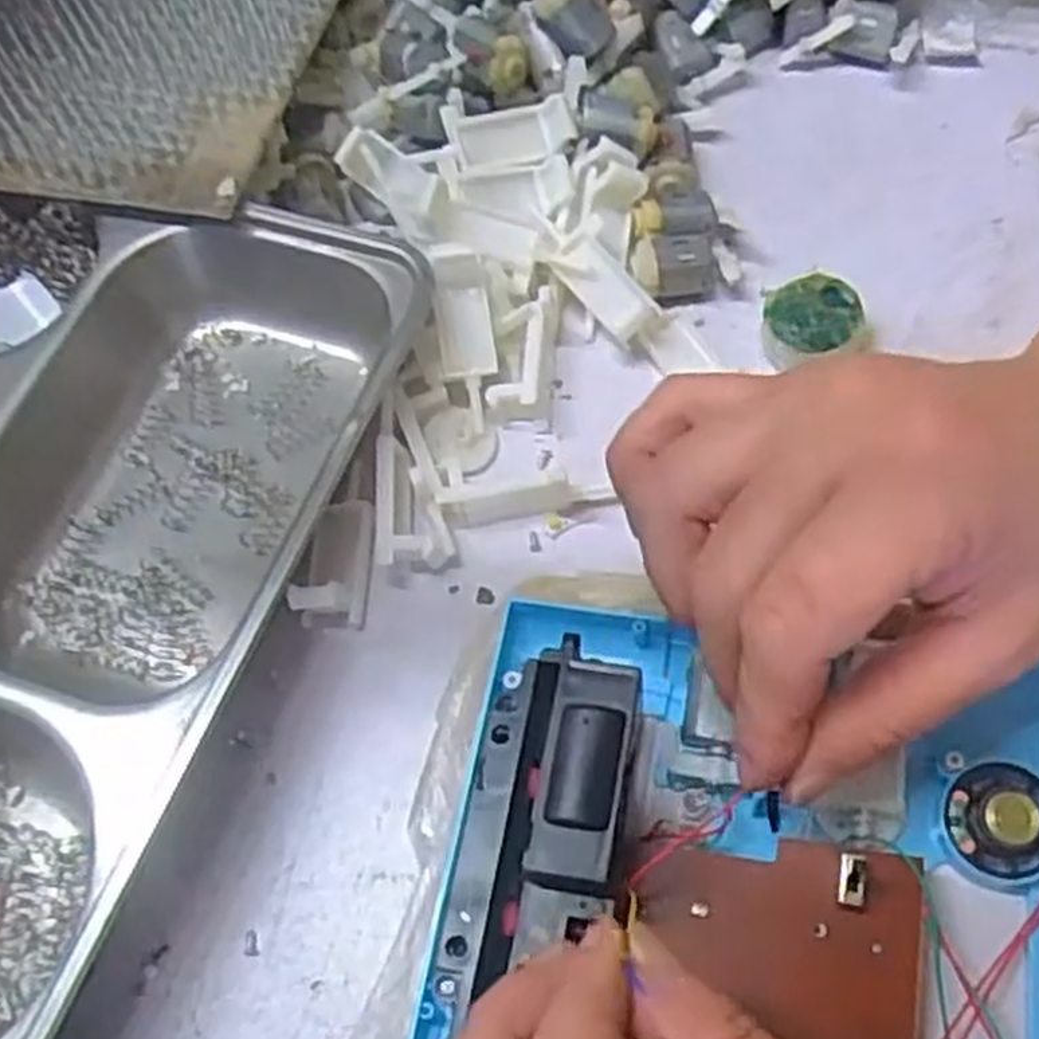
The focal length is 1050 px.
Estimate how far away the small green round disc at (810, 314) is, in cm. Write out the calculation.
Endpoints: (761, 331), (863, 305)
True span ~ 3.6 cm
Span in the image = sqrt((863 - 761)**2 + (331 - 305)**2) = 105 px
Distance from the camera = focal length * true span / span in the image = 1050 * 3.6 / 105 = 36.0 cm
